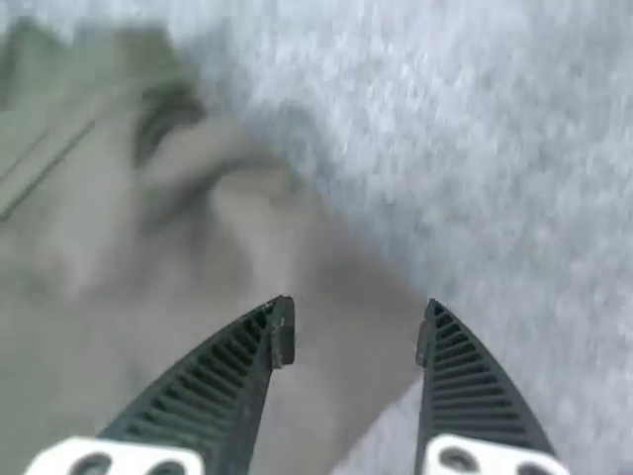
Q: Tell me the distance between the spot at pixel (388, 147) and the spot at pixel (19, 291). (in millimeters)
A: 144
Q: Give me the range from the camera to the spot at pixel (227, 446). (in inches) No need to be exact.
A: 3
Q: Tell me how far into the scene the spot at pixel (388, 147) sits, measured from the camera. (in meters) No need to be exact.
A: 0.17
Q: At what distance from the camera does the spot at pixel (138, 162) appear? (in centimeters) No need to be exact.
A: 15
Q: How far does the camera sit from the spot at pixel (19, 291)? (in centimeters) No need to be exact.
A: 16
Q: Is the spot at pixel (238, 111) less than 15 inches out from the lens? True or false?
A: true
